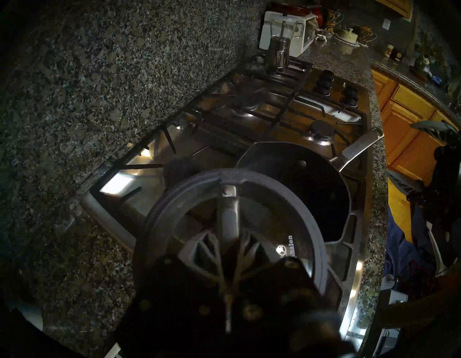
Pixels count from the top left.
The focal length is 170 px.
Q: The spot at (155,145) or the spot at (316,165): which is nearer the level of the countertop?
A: The spot at (155,145)
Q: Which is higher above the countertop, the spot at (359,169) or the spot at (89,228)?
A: The spot at (359,169)
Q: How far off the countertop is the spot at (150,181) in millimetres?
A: Around 22 millimeters
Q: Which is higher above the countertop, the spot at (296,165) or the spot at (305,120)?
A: The spot at (296,165)
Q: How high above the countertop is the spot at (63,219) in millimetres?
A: Around 0 millimeters
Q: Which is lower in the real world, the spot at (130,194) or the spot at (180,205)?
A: The spot at (130,194)
